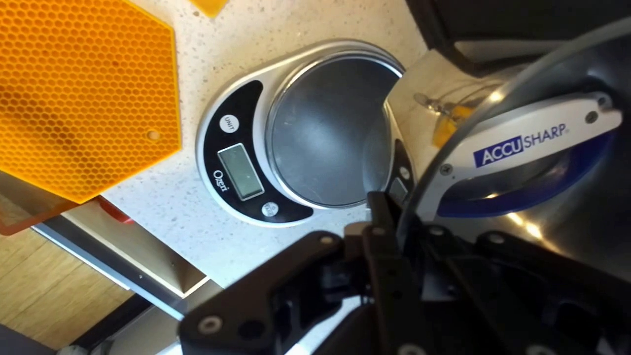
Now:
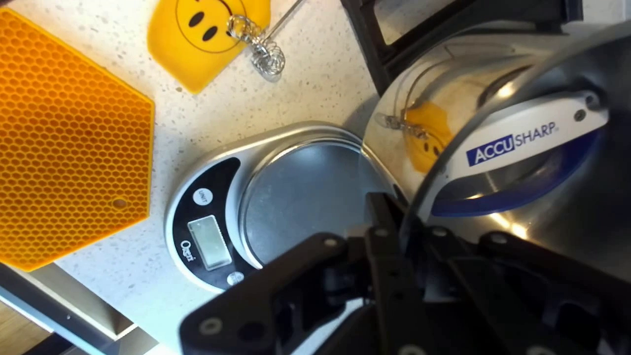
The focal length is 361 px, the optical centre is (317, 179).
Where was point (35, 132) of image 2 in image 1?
[68, 65]
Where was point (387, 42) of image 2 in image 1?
out of view
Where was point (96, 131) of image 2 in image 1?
[122, 61]
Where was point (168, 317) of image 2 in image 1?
[212, 250]
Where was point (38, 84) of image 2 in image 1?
[64, 15]
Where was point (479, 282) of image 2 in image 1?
on the gripper
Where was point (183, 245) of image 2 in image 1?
[216, 175]
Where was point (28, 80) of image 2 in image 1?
[54, 11]
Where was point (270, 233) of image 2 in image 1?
[300, 159]
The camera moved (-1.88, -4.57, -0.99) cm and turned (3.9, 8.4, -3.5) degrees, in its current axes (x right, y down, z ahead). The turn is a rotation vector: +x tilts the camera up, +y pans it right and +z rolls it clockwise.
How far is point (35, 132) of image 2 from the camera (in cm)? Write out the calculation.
In image 1: (68, 65)
Lens distortion: small
Corrected for the turn = (68, 65) rotated by (-3.9, -8.4, 3.5) degrees = (-5, 61)
Parallax in y = 61 - 132 = -71 px
Pixels from centre = 61 - 179 = -118 px
Depth = (focal length * move down - pixels from centre * move ahead) / parallax = (361 * (-4.57) - (-118) * (-0.99)) / (-71) = (-1649.77 - 116.82) / (-71) = -1766.59 / (-71) = 24.9 cm
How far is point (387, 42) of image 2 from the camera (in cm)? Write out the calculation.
In image 1: out of view, so can't triangulate
Estimated depth: about 31.6 cm
